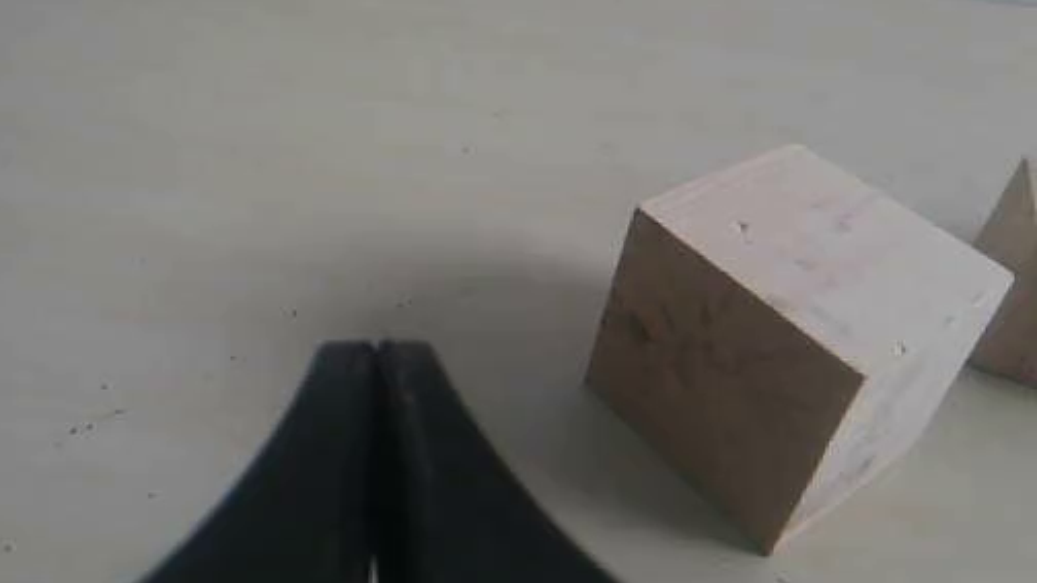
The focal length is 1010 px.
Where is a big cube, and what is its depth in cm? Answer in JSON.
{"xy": [791, 336], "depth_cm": 26.3}
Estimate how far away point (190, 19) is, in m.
0.549
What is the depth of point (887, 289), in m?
0.277
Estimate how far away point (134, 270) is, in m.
0.385
